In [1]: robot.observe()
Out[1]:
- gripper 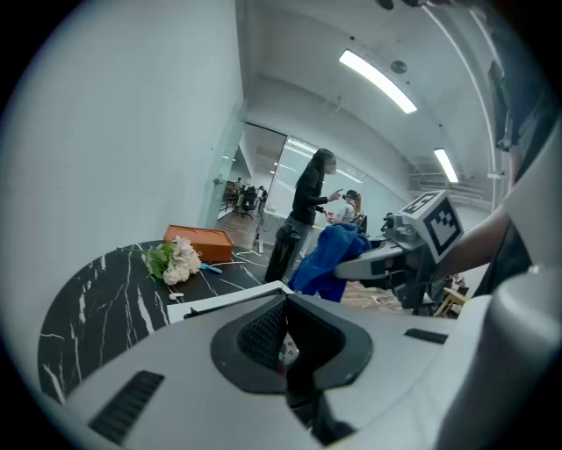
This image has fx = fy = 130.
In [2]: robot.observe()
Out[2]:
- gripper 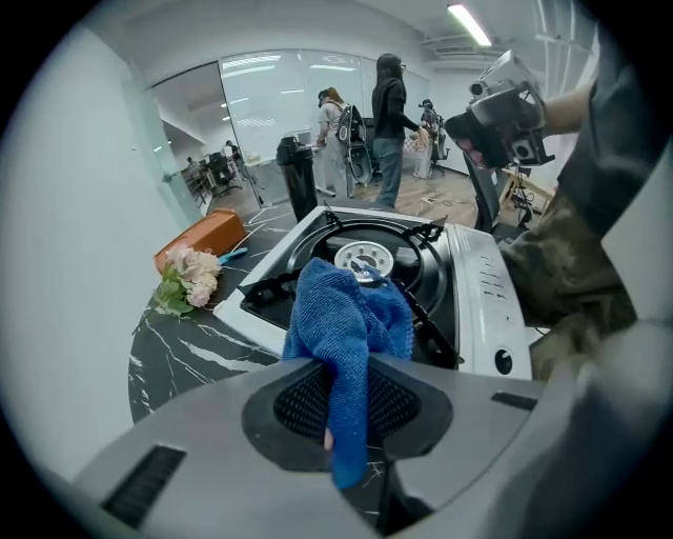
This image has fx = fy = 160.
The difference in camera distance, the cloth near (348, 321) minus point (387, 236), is -0.4 ft.
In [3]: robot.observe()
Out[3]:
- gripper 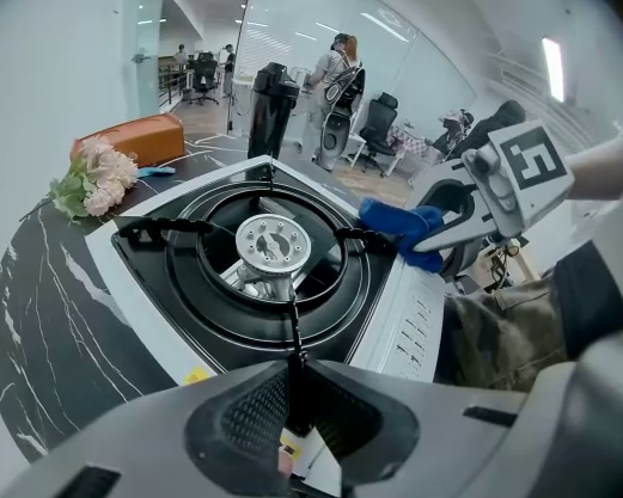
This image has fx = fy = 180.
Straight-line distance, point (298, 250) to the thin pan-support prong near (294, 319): 0.2 ft.
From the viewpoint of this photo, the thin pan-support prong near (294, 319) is 0.4 ft away.
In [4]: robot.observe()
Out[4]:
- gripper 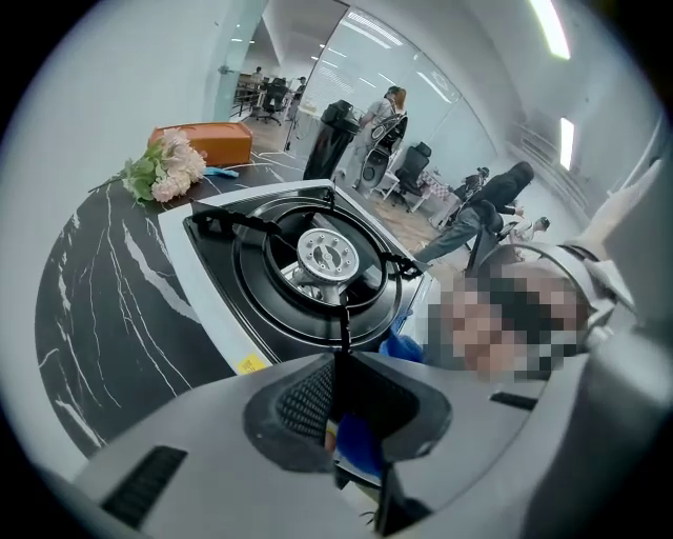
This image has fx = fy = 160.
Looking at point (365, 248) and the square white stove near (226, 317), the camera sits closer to the square white stove near (226, 317).
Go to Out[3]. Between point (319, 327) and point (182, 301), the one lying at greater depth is point (319, 327).
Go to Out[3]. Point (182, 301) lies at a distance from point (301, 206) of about 0.5 ft.
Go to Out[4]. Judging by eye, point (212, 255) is 0.3 ft from the camera.
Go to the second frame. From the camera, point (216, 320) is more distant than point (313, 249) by 0.1 ft.
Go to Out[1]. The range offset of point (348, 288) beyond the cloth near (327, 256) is 6.2 ft.
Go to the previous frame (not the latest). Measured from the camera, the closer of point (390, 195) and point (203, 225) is point (203, 225).
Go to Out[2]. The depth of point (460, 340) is 0.4 ft.
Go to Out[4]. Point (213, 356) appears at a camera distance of 0.4 ft.
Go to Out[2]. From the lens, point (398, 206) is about 6.6 ft away.
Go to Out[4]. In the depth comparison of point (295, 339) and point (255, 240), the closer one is point (295, 339).
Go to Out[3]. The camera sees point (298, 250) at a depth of 0.5 ft.
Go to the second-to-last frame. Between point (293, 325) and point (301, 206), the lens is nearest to point (293, 325).
